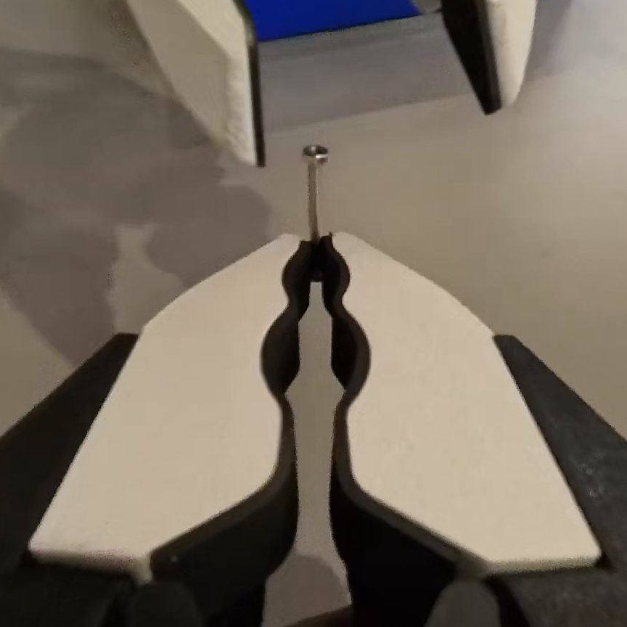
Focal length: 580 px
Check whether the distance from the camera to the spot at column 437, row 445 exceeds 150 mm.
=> no
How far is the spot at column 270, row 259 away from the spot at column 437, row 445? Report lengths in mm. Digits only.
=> 53
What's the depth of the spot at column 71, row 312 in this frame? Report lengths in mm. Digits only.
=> 253
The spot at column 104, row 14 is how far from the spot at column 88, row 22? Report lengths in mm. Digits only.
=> 15
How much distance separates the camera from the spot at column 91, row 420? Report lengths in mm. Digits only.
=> 81
